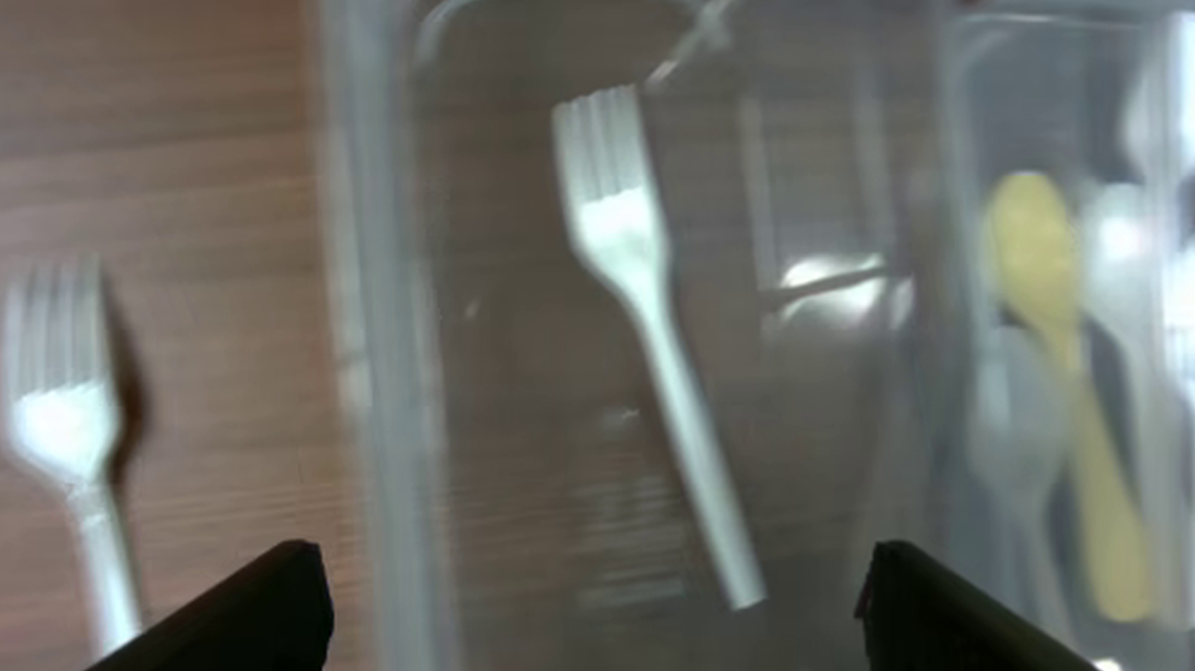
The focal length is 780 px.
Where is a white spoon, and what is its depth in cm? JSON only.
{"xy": [1119, 236], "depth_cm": 27.0}
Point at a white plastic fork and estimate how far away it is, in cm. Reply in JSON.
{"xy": [611, 205], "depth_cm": 25.3}
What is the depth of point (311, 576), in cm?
9.1
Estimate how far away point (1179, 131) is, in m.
0.273
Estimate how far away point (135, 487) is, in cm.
22.8
